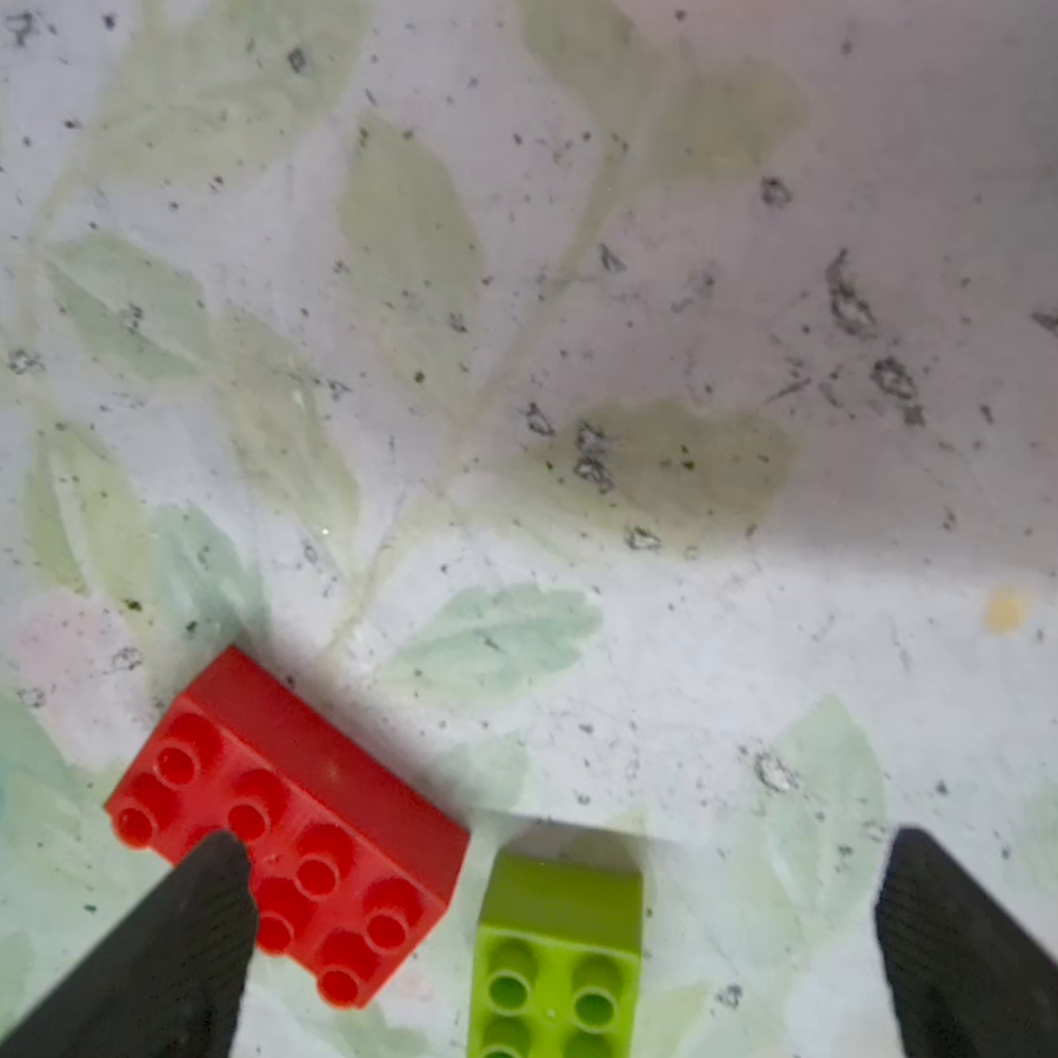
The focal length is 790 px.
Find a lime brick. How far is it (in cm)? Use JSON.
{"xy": [563, 949], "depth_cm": 14.8}
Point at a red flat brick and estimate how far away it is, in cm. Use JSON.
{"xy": [288, 816], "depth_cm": 15.0}
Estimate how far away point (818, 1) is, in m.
0.128
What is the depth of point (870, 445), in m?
0.141
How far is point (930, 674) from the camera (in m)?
0.148
